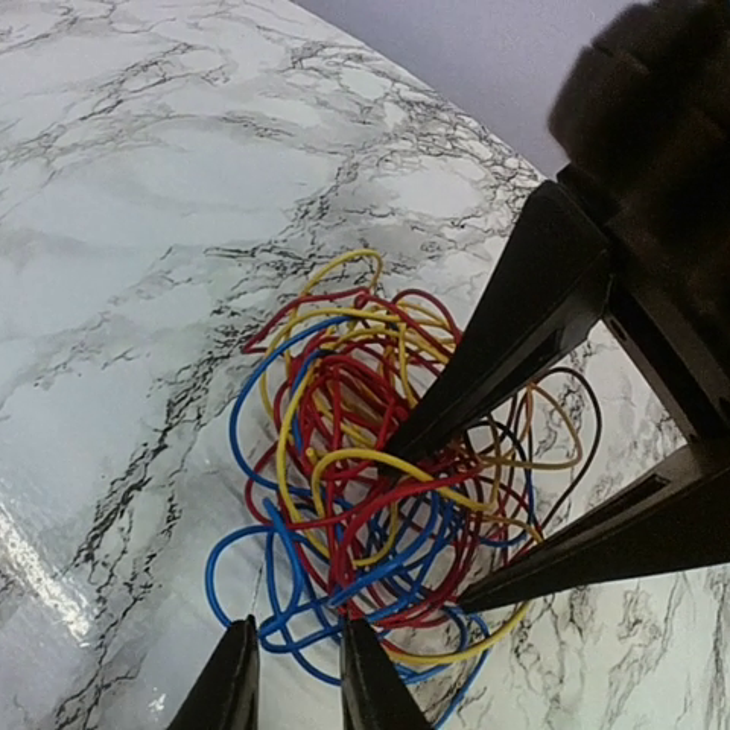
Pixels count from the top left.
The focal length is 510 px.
<question>You're trying to reach the bare marble at x=64, y=198. Move left or right?</question>
<answer>Left</answer>
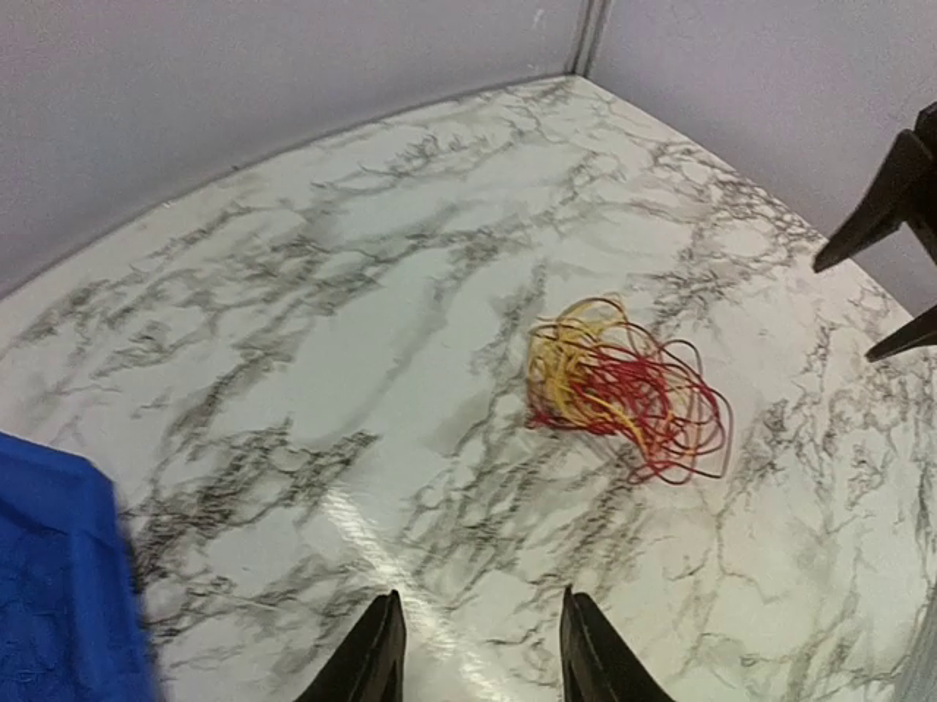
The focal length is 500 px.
<question>You're trying to reach the bare marble at x=284, y=357. Move left or right?</question>
<answer>Left</answer>
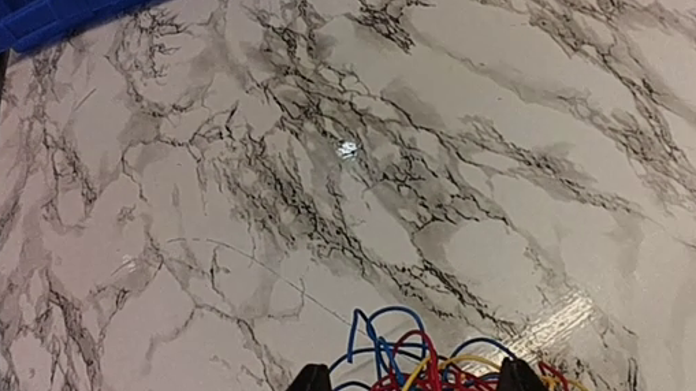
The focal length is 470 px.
<question>You're trying to reach the bare marble at x=596, y=171. Move left or right?</question>
<answer>Right</answer>
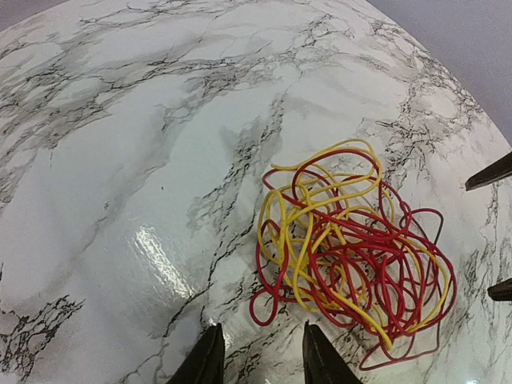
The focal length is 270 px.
<question>You're trying to reach the bare marble at x=148, y=112. Move left or right?</question>
<answer>Left</answer>
